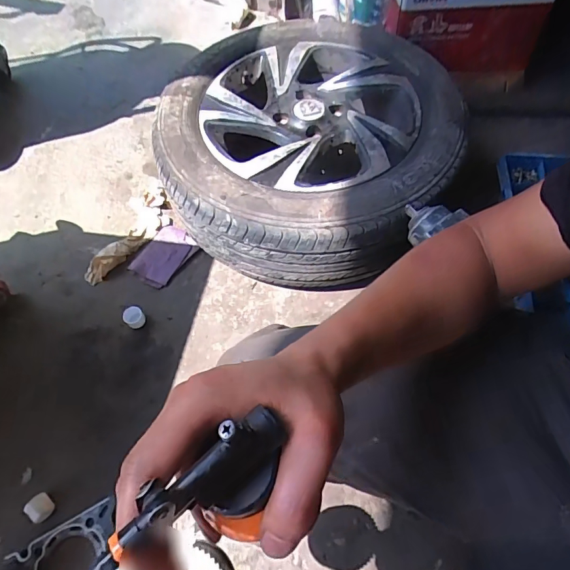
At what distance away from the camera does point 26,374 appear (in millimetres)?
780

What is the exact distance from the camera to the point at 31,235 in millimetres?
992

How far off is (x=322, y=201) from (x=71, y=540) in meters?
0.675

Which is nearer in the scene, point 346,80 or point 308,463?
point 308,463

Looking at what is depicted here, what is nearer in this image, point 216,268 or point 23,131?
point 216,268

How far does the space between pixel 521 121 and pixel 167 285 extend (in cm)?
98.5

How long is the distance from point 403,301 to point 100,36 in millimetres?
1481

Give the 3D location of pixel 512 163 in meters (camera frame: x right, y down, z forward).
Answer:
(0.529, -0.283, 0.994)

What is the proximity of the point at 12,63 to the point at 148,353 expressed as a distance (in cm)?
110.5

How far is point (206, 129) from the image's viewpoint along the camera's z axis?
0.825m

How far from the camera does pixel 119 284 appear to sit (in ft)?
2.946

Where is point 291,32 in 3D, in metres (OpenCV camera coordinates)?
(0.014, -0.584, 0.985)

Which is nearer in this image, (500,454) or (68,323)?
(500,454)

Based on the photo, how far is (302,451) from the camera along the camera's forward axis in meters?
0.193

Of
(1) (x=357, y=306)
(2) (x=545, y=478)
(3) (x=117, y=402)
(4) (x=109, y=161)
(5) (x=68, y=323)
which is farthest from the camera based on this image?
(4) (x=109, y=161)

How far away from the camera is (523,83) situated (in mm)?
1112

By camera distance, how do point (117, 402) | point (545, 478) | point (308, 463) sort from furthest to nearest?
point (117, 402) → point (545, 478) → point (308, 463)

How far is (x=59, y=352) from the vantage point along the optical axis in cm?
81.5

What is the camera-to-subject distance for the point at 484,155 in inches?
43.17

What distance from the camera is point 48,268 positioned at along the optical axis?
0.936 meters

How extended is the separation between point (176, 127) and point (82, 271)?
14.58 inches

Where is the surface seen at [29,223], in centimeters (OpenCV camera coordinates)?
(-61.0, -14.6, 101.8)

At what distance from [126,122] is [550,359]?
112.4 centimetres
